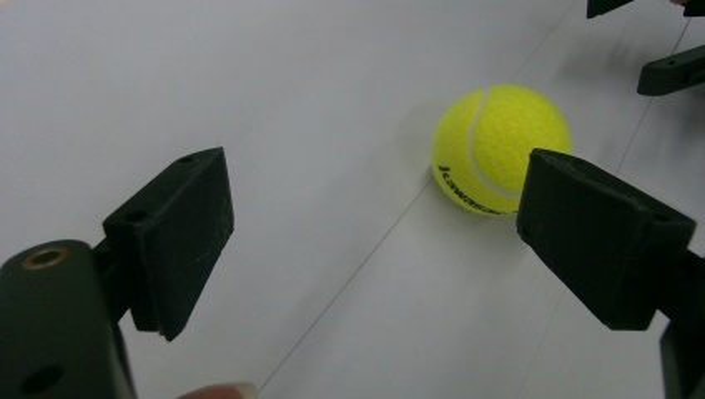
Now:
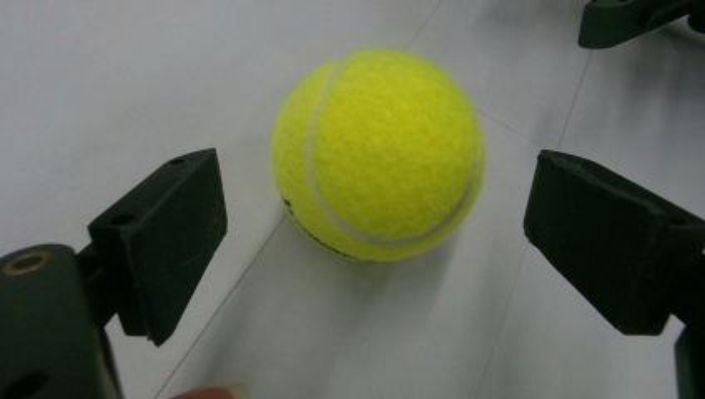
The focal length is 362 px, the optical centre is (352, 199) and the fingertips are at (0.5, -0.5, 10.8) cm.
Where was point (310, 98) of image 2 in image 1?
[470, 108]
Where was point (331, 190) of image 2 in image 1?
[483, 158]
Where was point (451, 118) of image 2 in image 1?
[555, 124]
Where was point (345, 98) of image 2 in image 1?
[494, 109]
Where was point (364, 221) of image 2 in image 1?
[500, 178]
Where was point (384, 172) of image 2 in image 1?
[517, 149]
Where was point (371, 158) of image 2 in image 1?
[510, 141]
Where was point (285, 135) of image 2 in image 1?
[452, 127]
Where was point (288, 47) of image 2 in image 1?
[422, 82]
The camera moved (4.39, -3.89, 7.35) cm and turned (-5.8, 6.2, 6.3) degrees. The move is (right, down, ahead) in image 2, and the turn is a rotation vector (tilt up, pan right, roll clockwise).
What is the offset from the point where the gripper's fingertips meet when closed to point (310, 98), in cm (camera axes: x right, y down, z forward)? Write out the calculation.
In image 1: (470, 108)
Lens distortion: small
Without the rotation = (470, 108) rotated by (5.8, -6.2, -6.3) degrees = (418, 61)
Disparity in x = 418 − 310 = 108 px
Pixels from centre = 418 − 352 = 66 px
Depth = (focal length × move right − pixels from centre × move ahead) ÷ disparity = (362 × 4.39 − 66 × 7.35) ÷ 108 = (1589.18 − 485.1) ÷ 108 = 1104.08 ÷ 108 = 10.2 cm
Right of the camera = (x − centre x) × depth ÷ focal length = (310 − 352) × 10.2 ÷ 362 = -1.2 cm
Down from the camera = (y − centre y) × depth ÷ focal length = (98 − 199) × 10.2 ÷ 362 = -2.8 cm
From the fingertips = (right, down, depth) − fingertips = (-1.2, -2.8, 10.2) − (0.5, -0.5, 10.8) = (-1.7, -2.3, -0.6) cm
Would closing now pinch that exact spot? no
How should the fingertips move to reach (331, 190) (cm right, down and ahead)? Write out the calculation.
In image 1: (483, 158)
Lens distortion: small
Without the rotation = (483, 158) rotated by (5.8, -6.2, -6.3) degrees = (435, 110)
Disparity in x = 435 − 331 = 104 px
Pixels from centre = 435 − 352 = 83 px
Depth = (focal length × move right − pixels from centre × move ahead) ÷ disparity = (362 × 4.39 − 83 × 7.35) ÷ 104 = (1589.18 − 610.05) ÷ 104 = 979.13 ÷ 104 = 9.4 cm
Right of the camera = (x − centre x) × depth ÷ focal length = (331 − 352) × 9.4 ÷ 362 = -0.5 cm
Down from the camera = (y − centre y) × depth ÷ focal length = (190 − 199) × 9.4 ÷ 362 = -0.2 cm
From the fingertips = (right, down, depth) − fingertips = (-0.5, -0.2, 9.4) − (0.5, -0.5, 10.8) = (-1.0, 0.3, -1.4) cm
Would closing now pinch that exact spot? yes
